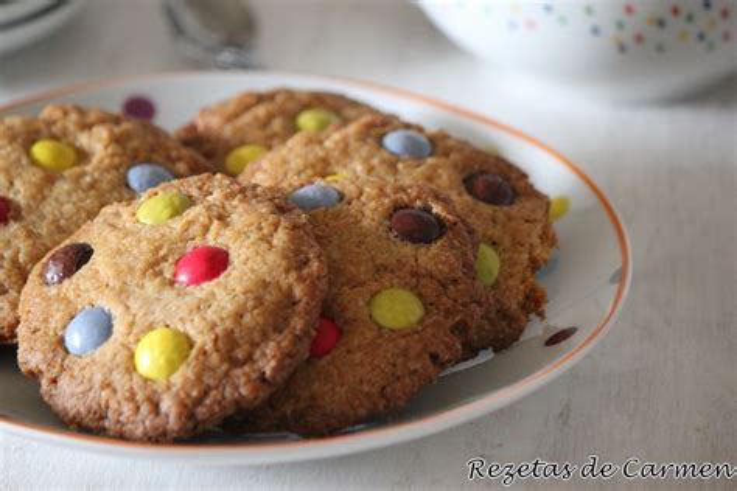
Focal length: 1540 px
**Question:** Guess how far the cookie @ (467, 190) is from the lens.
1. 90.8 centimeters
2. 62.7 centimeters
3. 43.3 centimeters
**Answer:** 3

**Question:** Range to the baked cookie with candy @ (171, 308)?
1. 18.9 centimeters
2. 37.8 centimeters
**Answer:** 2

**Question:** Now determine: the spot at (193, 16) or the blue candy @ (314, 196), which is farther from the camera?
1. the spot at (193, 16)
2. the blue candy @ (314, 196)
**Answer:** 1

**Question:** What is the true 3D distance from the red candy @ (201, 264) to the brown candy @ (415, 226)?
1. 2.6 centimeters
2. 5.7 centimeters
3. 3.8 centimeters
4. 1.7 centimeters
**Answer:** 2

